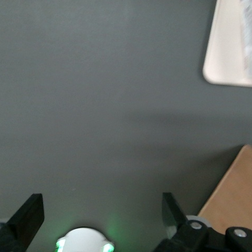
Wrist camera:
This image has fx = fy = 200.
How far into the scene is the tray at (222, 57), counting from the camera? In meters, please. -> 0.485m
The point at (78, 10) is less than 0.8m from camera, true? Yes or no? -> yes
